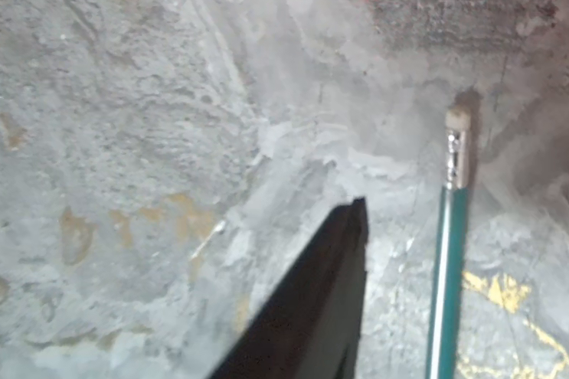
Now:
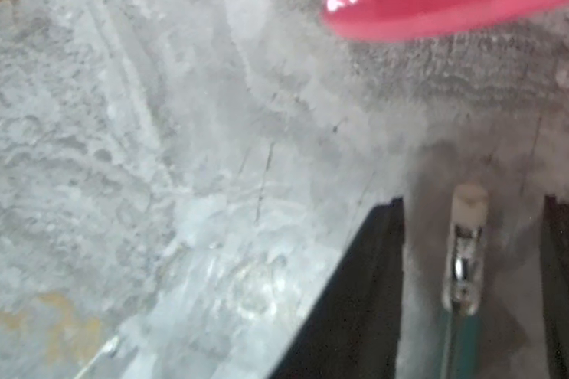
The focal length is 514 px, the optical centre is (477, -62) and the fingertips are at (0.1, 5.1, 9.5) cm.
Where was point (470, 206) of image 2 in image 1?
[457, 117]
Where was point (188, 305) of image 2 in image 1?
[270, 197]
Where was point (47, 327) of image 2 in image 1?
[177, 216]
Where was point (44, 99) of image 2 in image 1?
[162, 63]
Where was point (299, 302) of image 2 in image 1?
[345, 192]
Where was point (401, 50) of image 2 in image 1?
[408, 15]
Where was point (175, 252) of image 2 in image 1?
[260, 162]
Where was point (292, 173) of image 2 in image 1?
[336, 104]
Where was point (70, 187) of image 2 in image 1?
[185, 122]
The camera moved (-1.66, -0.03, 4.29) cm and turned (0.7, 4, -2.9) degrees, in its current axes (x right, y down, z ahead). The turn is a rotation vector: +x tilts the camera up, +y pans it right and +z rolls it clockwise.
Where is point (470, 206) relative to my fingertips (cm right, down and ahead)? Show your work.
Match in image 1: (457, 117)
Lens distortion: small
With the camera's turn undone = (457, 117) rotated by (-0.7, -4, 2.9) degrees = (411, 123)
Disparity in y = 123 − 206 = -83 px
Pixels from centre = 123 − (-62) = 185 px
Depth = (focal length × move down − pixels from centre × move ahead) / disparity = (514 × (-0.03) − 185 × 4.29) / (-83) = (-15.42 − 793.65) / (-83) = -809.07 / (-83) = 9.7 cm
Right of the camera ≈ -0.1 cm
Down from the camera ≈ 4.8 cm
From the fingertips = (right, down, depth) − fingertips = (-0.1, 4.8, 9.7) − (0.1, 5.1, 9.5) = (-0.2, -0.3, 0.2) cm
Would the fingertips close on that exact spot? yes
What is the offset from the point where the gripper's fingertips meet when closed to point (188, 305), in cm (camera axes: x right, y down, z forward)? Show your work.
Match in image 1: (270, 197)
Lens distortion: small
With the camera's turn undone = (270, 197) rotated by (-0.7, -4, 2.9) degrees = (212, 201)
Disparity in y = 201 − 305 = -104 px
Pixels from centre = 201 − (-62) = 263 px
Depth = (focal length × move down − pixels from centre × move ahead) / disparity = (514 × (-0.03) − 263 × 4.29) / (-104) = (-15.42 − 1128.27) / (-104) = -1143.69 / (-104) = 11.0 cm
Right of the camera ≈ -6.1 cm
Down from the camera ≈ 7.3 cm
From the fingertips = (right, down, depth) − fingertips = (-6.1, 7.3, 11.0) − (0.1, 5.1, 9.5) = (-6.2, 2.2, 1.5) cm
Would the fingertips close on that exact spot? no
